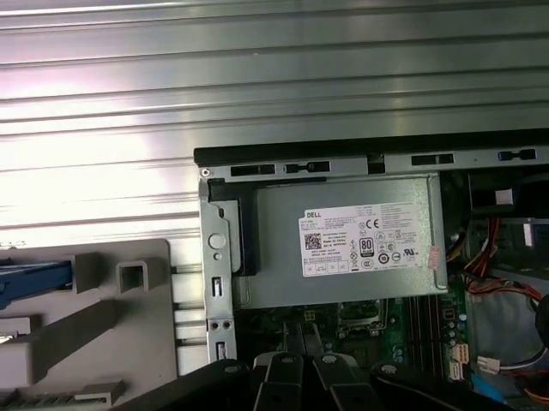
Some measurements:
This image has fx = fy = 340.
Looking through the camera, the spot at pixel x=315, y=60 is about 38.2 cm away.
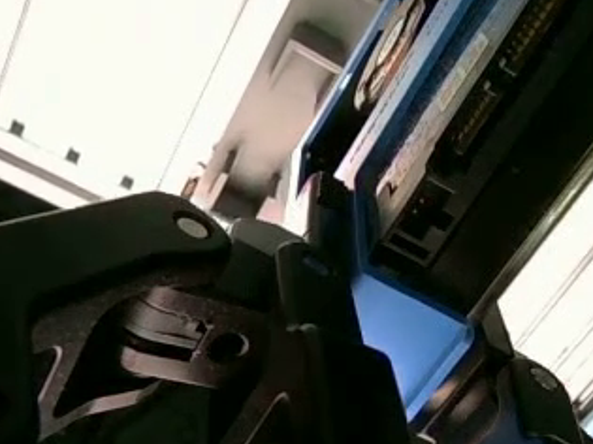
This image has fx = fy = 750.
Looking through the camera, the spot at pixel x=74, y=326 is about 9.2 cm away.
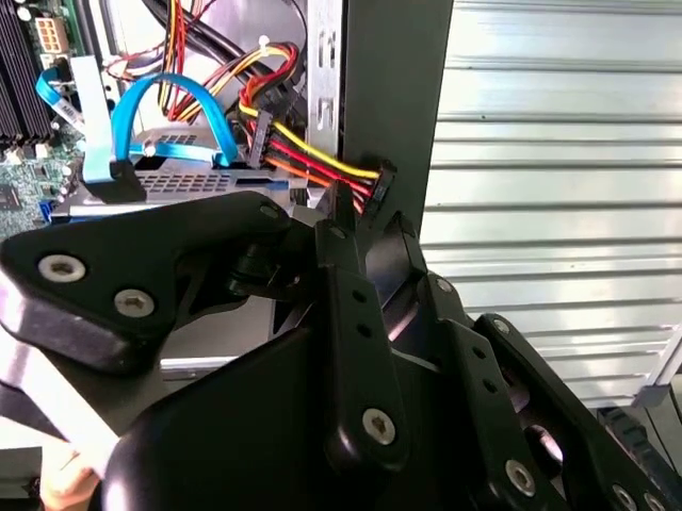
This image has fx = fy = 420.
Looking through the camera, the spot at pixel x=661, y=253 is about 43.3 cm away.
